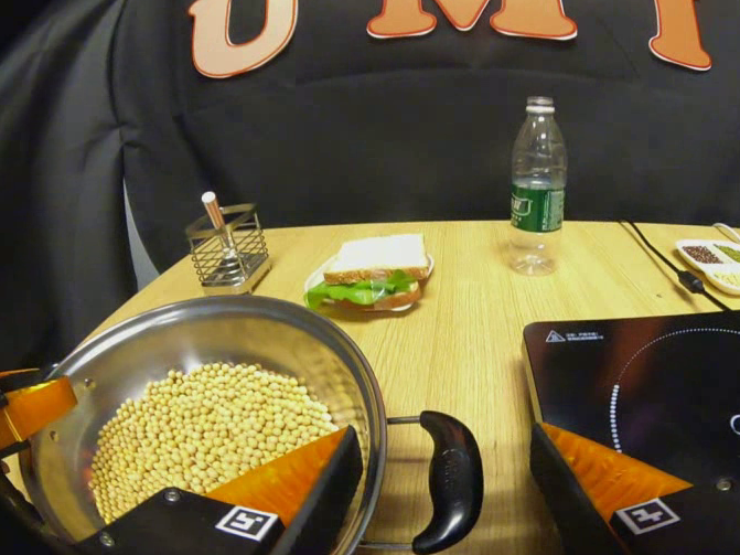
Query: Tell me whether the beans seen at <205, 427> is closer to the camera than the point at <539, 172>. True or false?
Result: true
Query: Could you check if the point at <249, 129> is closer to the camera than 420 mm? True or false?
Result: false
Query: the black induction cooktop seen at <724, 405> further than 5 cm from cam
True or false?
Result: true
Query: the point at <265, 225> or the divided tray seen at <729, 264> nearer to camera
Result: divided tray seen at <729, 264>
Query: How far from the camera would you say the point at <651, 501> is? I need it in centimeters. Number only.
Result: 5.3
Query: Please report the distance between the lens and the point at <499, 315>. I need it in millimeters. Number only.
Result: 349
